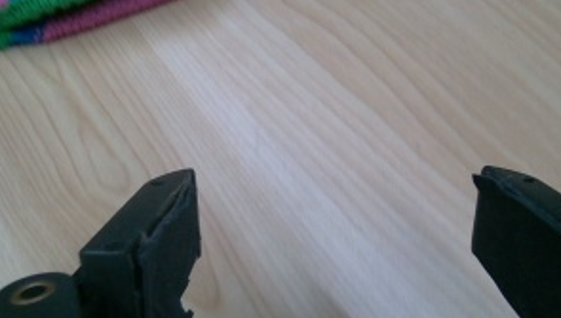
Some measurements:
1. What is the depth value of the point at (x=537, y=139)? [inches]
7.2 inches
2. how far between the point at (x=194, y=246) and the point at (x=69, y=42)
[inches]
4.8 inches
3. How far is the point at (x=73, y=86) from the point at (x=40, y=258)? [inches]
2.6 inches
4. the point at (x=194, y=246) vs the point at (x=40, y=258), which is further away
the point at (x=40, y=258)
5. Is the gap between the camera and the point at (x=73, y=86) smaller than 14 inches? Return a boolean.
true
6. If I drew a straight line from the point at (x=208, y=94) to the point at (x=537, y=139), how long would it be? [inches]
5.9 inches
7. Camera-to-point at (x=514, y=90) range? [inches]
7.8 inches
